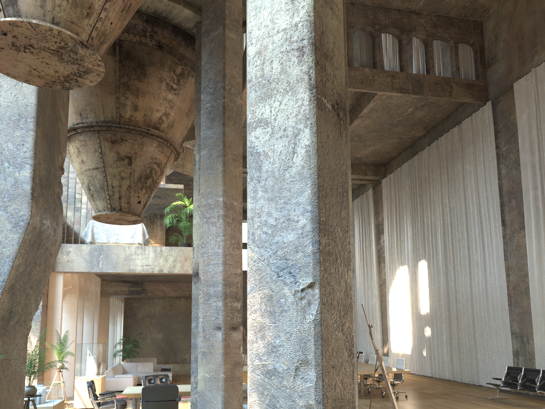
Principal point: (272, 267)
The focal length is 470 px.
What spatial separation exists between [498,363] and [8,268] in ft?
43.4

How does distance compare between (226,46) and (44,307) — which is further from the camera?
(44,307)

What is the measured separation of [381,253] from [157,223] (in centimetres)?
1171

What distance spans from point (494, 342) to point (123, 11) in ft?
44.9

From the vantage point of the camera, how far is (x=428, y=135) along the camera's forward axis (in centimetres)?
1805

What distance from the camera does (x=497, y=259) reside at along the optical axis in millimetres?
13778

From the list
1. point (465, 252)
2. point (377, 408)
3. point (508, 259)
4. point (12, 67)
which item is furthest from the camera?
point (465, 252)

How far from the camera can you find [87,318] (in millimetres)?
16361

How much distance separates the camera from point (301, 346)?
5.52ft

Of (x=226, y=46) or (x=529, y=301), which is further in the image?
(x=529, y=301)

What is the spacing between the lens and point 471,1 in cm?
1409

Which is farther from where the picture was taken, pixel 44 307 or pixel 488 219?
pixel 488 219

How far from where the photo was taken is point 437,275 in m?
16.9

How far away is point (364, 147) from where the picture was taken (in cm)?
1950

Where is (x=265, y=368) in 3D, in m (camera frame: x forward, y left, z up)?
(1.76, 0.03, -0.38)

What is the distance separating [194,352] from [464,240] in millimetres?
11927

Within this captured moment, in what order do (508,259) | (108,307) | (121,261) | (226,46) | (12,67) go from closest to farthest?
(12,67) → (226,46) → (121,261) → (508,259) → (108,307)

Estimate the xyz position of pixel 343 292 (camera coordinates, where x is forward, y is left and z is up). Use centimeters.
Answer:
(186, -28, -10)

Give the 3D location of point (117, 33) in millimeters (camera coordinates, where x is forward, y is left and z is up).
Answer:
(3465, 1149, 1736)

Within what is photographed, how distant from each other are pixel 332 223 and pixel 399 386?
47.0ft

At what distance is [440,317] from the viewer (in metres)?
16.6

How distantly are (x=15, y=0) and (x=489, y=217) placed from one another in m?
14.0

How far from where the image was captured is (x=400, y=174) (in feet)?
65.1
